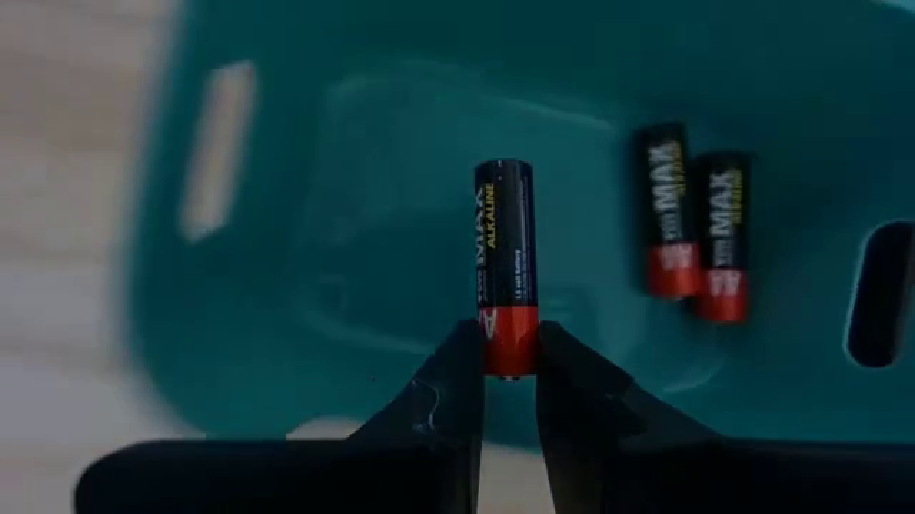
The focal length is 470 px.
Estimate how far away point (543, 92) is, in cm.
13.7
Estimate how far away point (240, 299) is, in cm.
13.4
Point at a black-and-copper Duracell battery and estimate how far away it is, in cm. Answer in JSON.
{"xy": [503, 180], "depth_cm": 9.7}
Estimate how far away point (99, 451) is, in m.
0.13
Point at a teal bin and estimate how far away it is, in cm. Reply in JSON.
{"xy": [293, 309], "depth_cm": 13.5}
